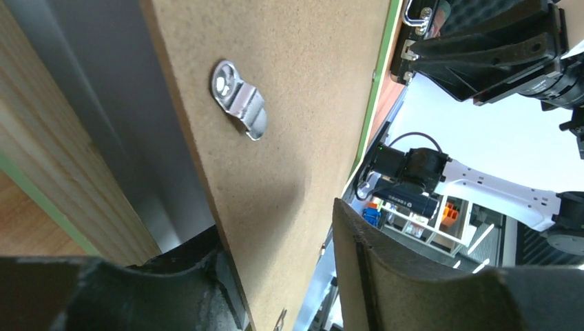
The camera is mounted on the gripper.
**Question:** By how much, and which way, is the wood rail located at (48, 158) off to the side of the gripper?
**Answer:** left by 6.9 centimetres

**Question:** How far does the hand have to reach forward to get level with the board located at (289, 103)?
**Answer:** roughly 1.0 centimetres

